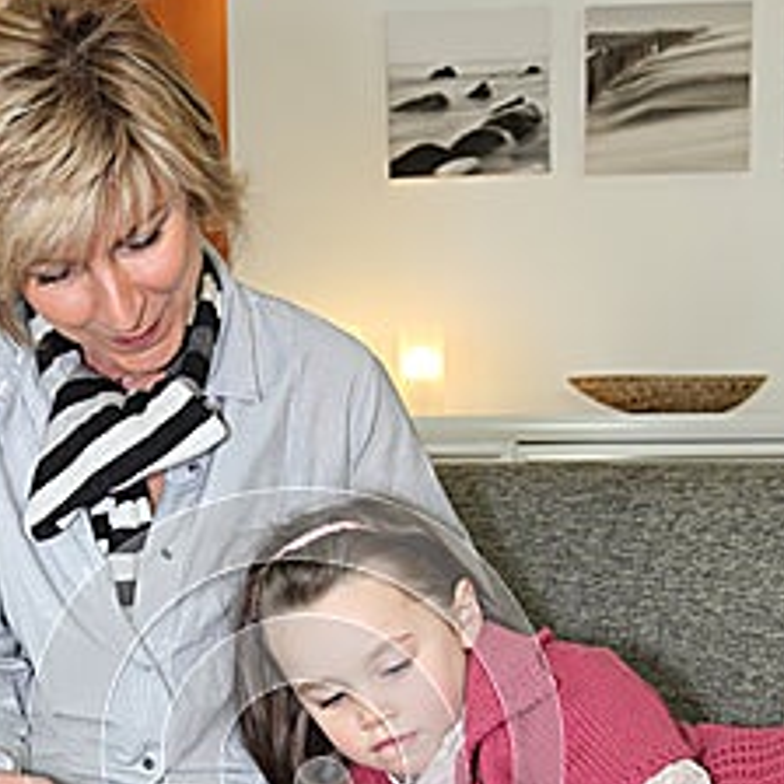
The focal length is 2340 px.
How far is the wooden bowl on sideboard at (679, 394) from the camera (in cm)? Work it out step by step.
Endpoints: (569, 384), (765, 384)
Real span ≈ 39.1 cm
Span in pixels = 765 - 569 = 196 px
Depth = focal length · real span / span in pixels = 2340 · 39.1 / 196 = 466.8 cm
